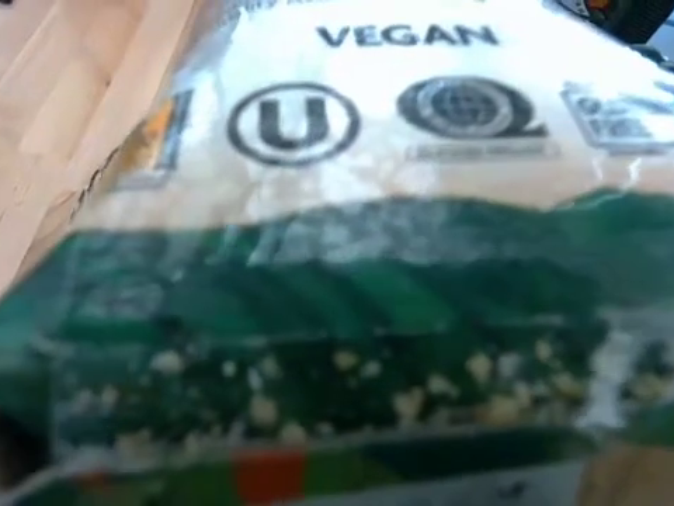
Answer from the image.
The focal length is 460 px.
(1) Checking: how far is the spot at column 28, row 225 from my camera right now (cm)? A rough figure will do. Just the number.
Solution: 36
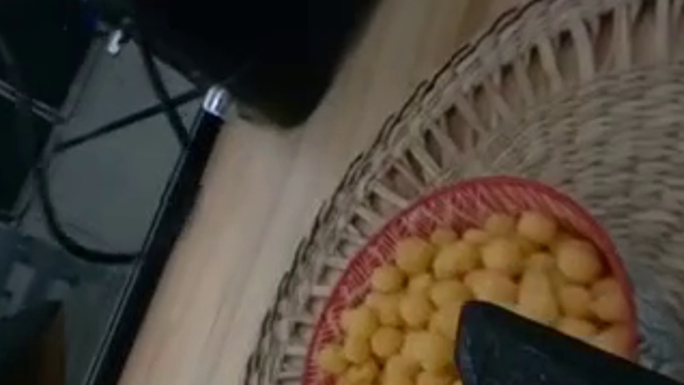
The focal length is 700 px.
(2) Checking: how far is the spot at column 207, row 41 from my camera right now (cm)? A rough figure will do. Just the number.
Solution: 44
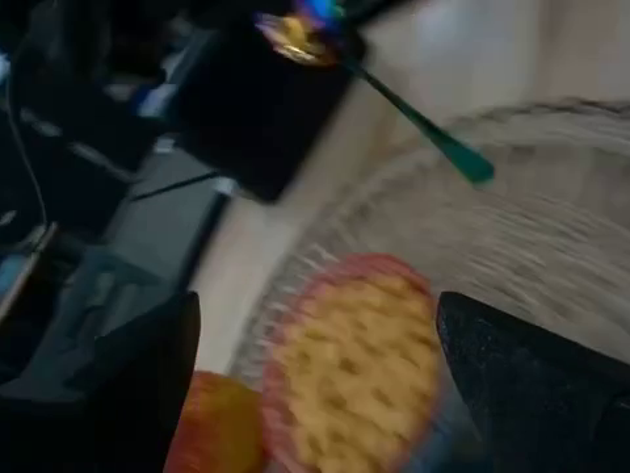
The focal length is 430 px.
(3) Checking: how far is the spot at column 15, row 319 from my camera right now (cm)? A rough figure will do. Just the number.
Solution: 278
